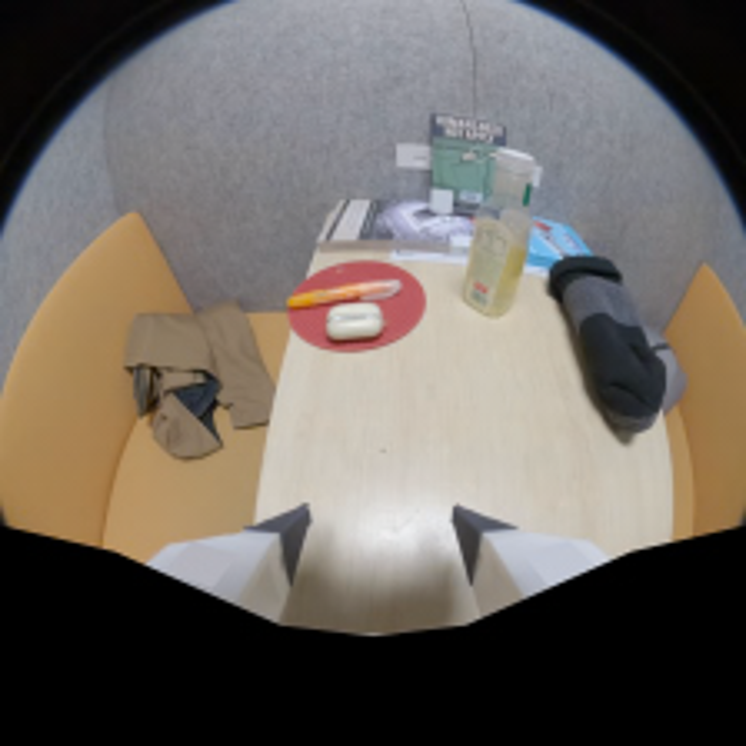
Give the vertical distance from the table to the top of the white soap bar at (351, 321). 2.6 cm
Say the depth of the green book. 37.7 cm
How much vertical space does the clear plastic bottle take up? 19.4 cm
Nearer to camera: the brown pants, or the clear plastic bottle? The clear plastic bottle
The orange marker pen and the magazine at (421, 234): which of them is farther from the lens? The magazine
